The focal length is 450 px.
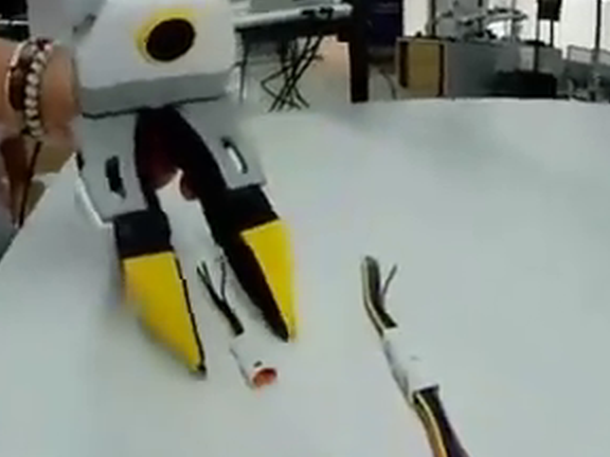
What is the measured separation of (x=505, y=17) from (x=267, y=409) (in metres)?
5.88

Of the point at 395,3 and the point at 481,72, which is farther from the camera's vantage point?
the point at 395,3

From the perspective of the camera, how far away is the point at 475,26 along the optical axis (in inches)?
195.15

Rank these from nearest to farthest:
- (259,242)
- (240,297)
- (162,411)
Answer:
1. (162,411)
2. (259,242)
3. (240,297)

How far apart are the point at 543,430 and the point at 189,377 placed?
13.5cm

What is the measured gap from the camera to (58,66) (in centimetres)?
22.2

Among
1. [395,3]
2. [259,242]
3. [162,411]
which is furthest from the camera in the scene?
[395,3]

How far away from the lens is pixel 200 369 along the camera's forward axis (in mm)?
166

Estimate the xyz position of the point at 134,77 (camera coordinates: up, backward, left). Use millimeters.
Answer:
(71, -187, 77)

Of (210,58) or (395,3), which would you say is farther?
(395,3)

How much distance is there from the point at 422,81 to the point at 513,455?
5.37 meters

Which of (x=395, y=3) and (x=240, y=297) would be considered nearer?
(x=240, y=297)

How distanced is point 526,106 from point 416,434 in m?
0.72

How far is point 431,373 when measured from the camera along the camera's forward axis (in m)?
0.16

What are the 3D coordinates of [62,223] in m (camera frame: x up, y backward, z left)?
(0.009, -0.328, 0.197)

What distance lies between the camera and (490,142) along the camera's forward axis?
1.515 feet

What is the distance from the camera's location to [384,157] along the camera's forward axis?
0.41 metres

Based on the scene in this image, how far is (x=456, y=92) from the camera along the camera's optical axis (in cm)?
487.7

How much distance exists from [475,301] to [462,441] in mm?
85

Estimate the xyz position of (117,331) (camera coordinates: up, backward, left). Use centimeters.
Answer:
(-4.7, -19.5, 8.9)

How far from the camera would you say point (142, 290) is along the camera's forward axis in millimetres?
166

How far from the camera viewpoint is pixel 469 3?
5700 millimetres

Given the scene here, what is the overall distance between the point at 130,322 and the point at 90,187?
6.8 centimetres
